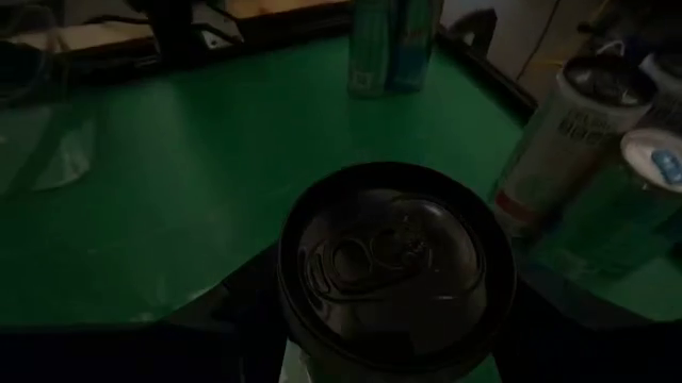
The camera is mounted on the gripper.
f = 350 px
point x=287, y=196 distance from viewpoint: 349 mm.
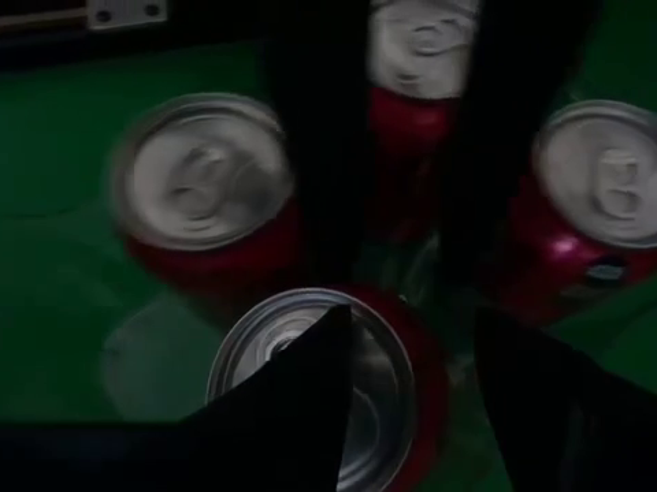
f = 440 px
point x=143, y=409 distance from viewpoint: 218 mm.
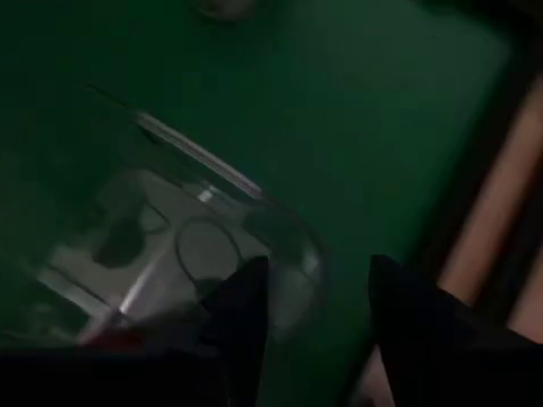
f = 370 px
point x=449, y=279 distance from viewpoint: 255 mm.
